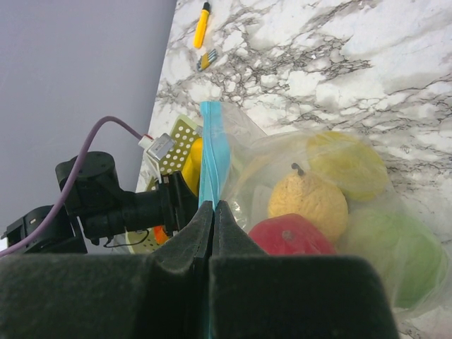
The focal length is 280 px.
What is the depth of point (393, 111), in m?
0.324
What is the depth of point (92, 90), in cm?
68.8
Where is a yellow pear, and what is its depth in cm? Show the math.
Location: (304, 194)
Edge pixels: (274, 187), (347, 216)
Span in pixels = sqrt((347 - 274)^2 + (216 - 187)^2) = 79 px
True span ≈ 6.4 cm
Depth = focal length * true span / span in pixels = 280 * 6.4 / 79 = 22.7 cm
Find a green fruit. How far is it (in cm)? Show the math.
Location: (344, 160)
Edge pixels: (313, 137), (382, 190)
Span in pixels = sqrt((382 - 313)^2 + (190 - 137)^2) = 87 px
True span ≈ 9.2 cm
Depth = focal length * true span / span in pixels = 280 * 9.2 / 87 = 29.6 cm
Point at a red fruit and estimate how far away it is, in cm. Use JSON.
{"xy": [287, 234], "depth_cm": 18.2}
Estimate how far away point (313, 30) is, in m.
0.418
